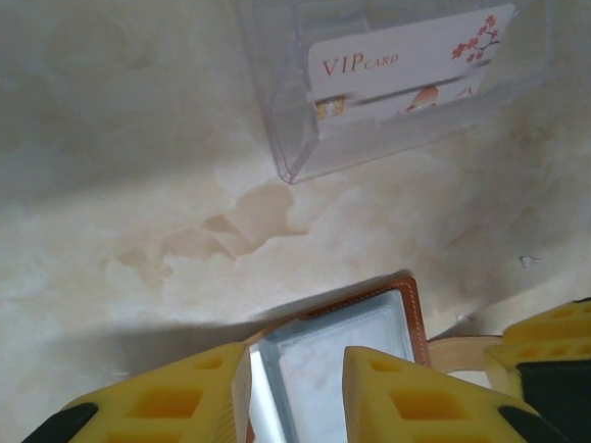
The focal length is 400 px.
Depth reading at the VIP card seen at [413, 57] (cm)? 15
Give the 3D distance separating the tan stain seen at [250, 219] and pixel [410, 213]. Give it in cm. 8
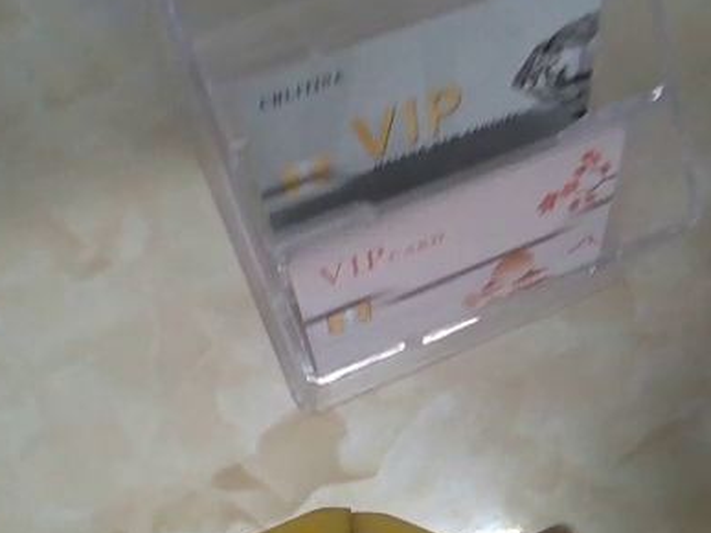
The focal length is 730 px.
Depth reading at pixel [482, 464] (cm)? 21
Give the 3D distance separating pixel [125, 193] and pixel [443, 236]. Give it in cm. 9
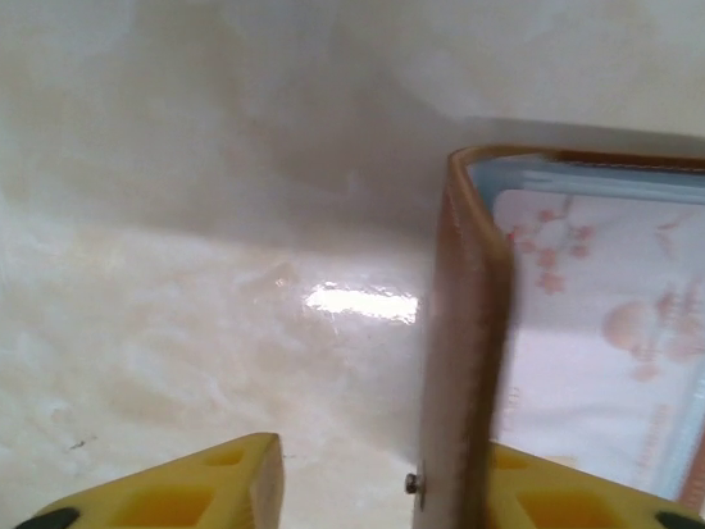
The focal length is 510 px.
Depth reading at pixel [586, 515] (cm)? 7
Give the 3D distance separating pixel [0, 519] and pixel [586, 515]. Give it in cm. 22
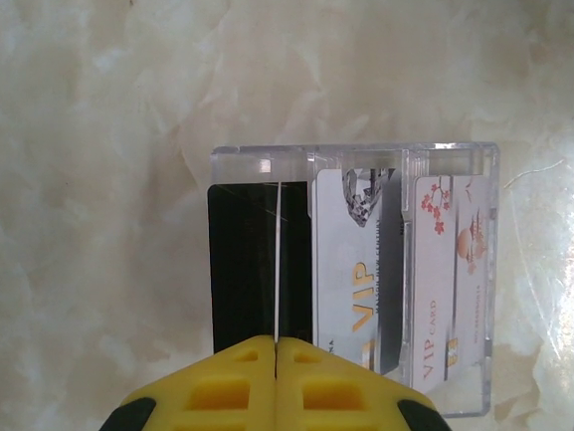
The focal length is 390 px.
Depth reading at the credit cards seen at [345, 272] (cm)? 15
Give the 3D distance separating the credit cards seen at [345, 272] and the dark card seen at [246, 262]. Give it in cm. 4
